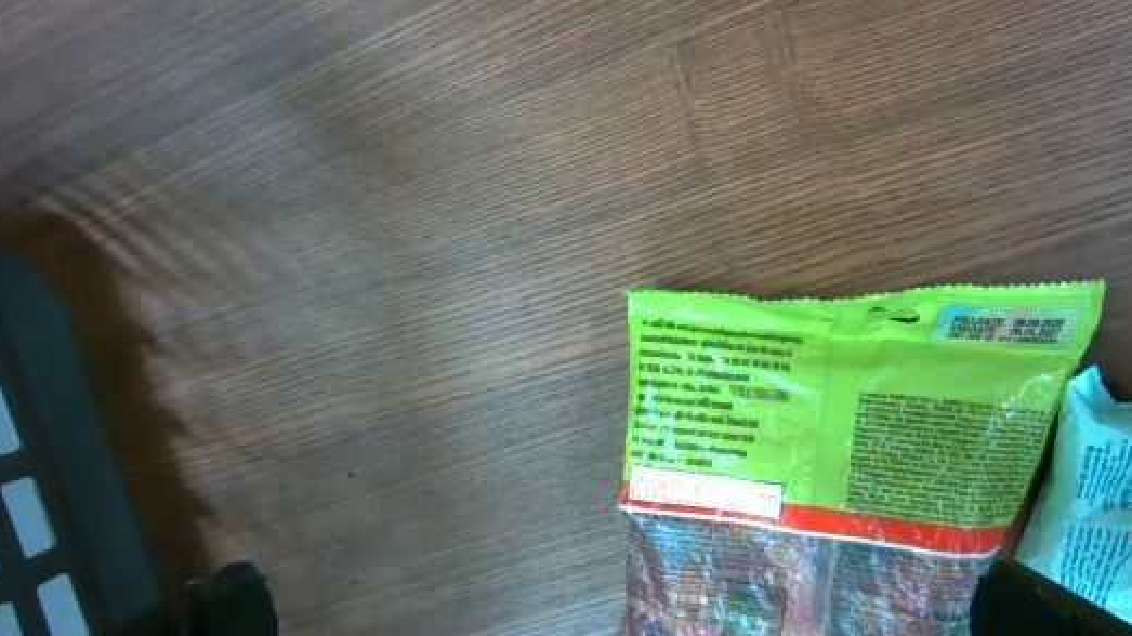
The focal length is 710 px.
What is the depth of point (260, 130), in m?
0.265
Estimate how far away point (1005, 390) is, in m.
0.213
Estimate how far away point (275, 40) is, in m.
0.260
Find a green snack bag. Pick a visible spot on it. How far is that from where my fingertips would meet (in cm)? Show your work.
Where the fingertips would meet: at (621, 601), depth ≈ 9.5 cm
Green snack bag: at (838, 418), depth ≈ 22.0 cm
Forward = object depth - fingertip depth = 22.0 - 9.5 = 12.5 cm
Right of the fingertips ≈ 6.7 cm
Down from the fingertips ≈ -1.3 cm
Straight-line distance = sqrt(forward^2 + right^2 + down^2) = sqrt(12.5^2 + 6.7^2 + (-1.3)^2) = 14.2 cm
